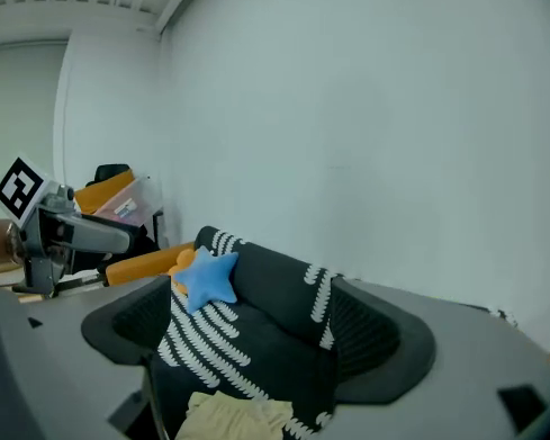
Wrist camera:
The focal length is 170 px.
How far is pixel column 396, row 178 from where the picture was taken? Report lengths in centimetres. Digits only. -> 45
Distance of pixel column 212, row 307 from the lens? Report lengths in centimetres. Digits only. -> 73
Report the depth value at pixel column 234, row 209. Report lengths in centimetres. Digits only. -> 90
Along the viewing direction, how far away is pixel column 195, row 201? Report lengths in centimetres. Digits only. -> 114
I wonder if pixel column 156, row 236 is further away from the camera than pixel column 283, row 254. Answer yes or no. -> yes
How far do you reckon pixel column 212, row 307 is from pixel column 100, row 156? Report lengths in centimetres. Digits only. -> 154
What's the depth to pixel column 100, row 156? Report lengths in centimetres. Digits only. -> 94
So how far is pixel column 156, row 236 from pixel column 195, row 201? Report lengths in centimetres. Digits only. -> 54
